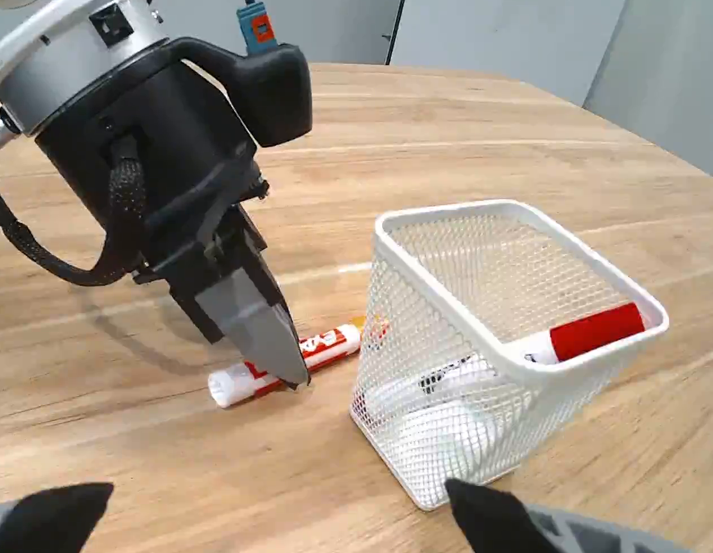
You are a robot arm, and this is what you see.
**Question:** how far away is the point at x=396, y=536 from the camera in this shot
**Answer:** It's about 23.4 centimeters away.

